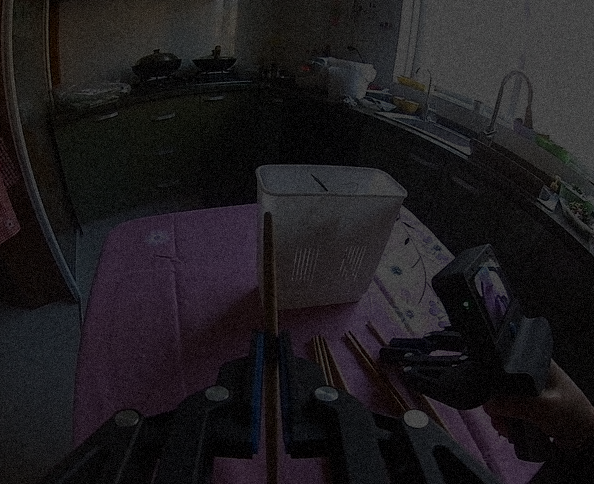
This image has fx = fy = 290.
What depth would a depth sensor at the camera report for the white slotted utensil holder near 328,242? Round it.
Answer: 28 cm
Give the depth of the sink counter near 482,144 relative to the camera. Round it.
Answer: 79 cm
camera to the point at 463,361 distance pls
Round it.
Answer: 20 cm
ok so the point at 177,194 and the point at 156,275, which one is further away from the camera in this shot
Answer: the point at 177,194
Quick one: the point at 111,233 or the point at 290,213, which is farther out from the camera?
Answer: the point at 111,233
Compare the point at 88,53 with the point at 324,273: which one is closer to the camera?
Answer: the point at 324,273
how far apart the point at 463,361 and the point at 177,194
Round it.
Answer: 189 cm
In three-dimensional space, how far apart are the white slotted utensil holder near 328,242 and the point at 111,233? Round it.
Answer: 37 cm
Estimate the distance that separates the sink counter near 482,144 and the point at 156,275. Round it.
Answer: 102 cm
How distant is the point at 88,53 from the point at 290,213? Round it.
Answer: 211 cm
